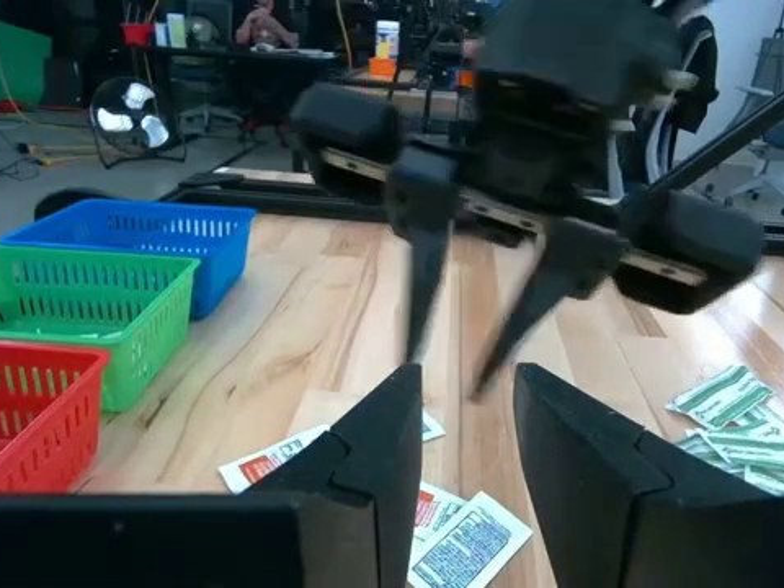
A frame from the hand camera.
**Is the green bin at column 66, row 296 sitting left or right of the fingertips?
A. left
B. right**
A

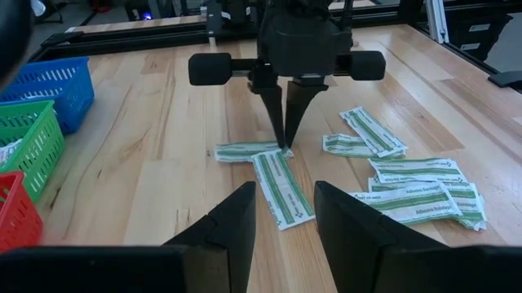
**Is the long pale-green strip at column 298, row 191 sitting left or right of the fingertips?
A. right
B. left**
A

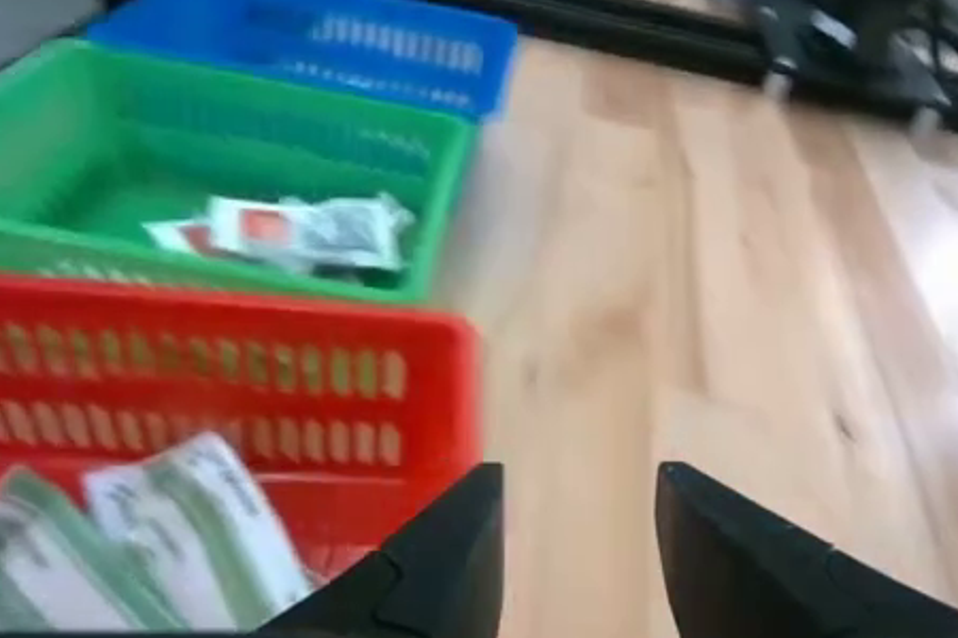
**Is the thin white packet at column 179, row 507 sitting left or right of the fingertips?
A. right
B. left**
B

